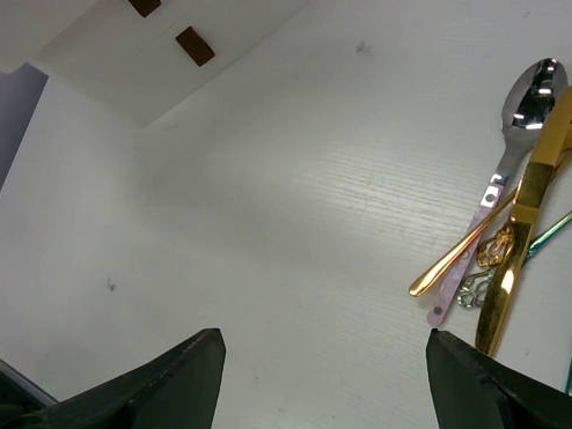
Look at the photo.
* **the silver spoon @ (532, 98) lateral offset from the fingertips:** 5.9 inches right.
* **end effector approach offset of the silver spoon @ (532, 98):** 9.0 inches.
